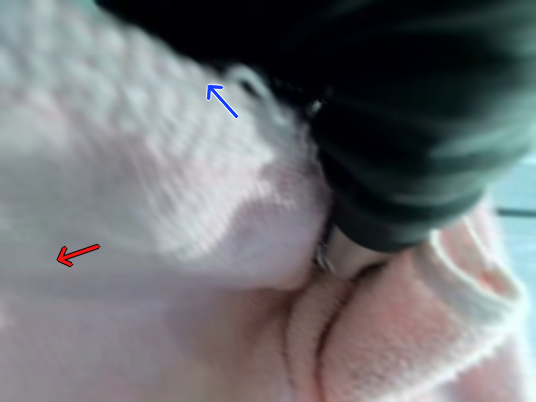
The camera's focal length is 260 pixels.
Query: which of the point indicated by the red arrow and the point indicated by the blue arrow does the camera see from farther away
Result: point indicated by the red arrow
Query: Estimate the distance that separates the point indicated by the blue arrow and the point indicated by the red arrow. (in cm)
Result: 9.5
